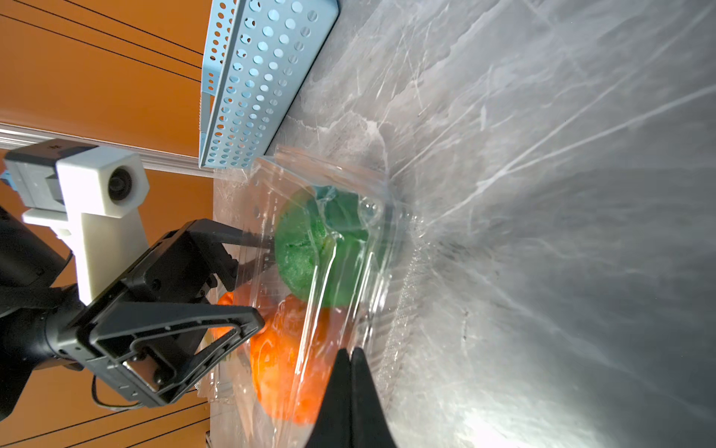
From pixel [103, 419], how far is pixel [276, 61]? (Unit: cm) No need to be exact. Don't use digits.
eighty-three centimetres

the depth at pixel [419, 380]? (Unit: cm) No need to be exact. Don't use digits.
fourteen centimetres

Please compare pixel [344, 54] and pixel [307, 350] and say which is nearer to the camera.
pixel [307, 350]

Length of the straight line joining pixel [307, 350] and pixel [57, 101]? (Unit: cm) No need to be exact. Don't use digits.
eighty-two centimetres

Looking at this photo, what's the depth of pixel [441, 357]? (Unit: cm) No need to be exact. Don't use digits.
thirteen centimetres

